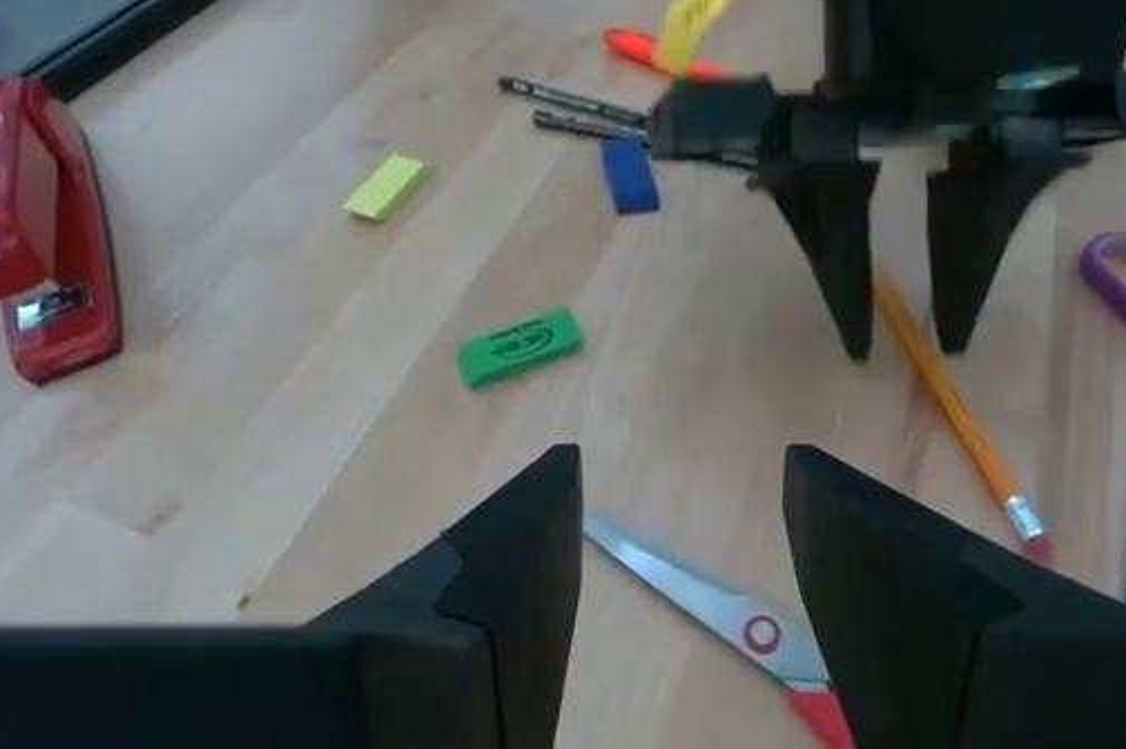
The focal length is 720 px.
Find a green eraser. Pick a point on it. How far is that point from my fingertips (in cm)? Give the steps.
Where the fingertips would meet: pixel (687, 480), depth ~ 11.0 cm
Green eraser: pixel (534, 344), depth ~ 28.9 cm
Forward = object depth - fingertip depth = 28.9 - 11.0 = 17.9 cm
Right of the fingertips ~ -4.5 cm
Down from the fingertips ~ -2.3 cm
Straight-line distance = sqrt(forward**2 + right**2 + down**2) = sqrt(17.9**2 + (-4.5)**2 + (-2.3)**2) = 18.6 cm
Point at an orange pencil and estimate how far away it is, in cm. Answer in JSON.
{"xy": [968, 429], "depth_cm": 26.0}
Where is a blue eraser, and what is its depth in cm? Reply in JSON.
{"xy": [623, 150], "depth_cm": 36.2}
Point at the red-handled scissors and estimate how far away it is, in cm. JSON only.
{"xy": [772, 638], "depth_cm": 21.6}
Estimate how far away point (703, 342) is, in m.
0.294
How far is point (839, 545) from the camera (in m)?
0.086
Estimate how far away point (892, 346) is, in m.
0.288
